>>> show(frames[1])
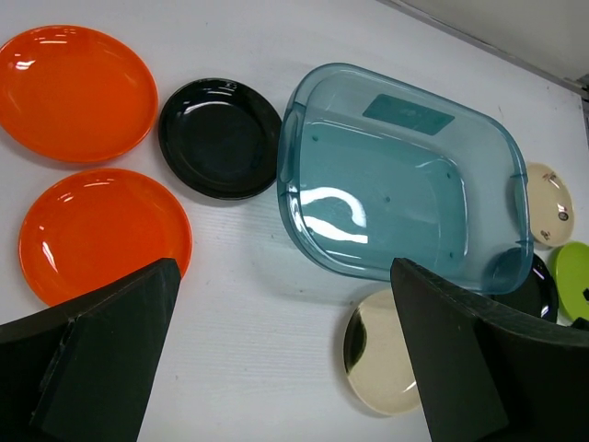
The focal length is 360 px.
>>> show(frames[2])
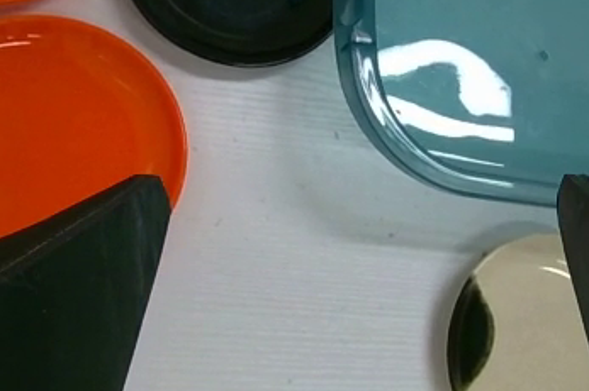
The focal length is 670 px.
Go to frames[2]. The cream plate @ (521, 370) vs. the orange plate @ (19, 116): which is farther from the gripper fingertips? cream plate
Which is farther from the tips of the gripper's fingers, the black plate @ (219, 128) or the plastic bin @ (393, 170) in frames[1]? plastic bin
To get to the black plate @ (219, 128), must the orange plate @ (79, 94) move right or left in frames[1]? right
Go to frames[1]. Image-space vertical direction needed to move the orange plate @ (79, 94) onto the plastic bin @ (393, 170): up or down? down
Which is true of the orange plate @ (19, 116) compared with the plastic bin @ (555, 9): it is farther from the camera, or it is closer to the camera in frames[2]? closer
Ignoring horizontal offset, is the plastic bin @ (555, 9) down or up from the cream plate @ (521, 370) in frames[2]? up
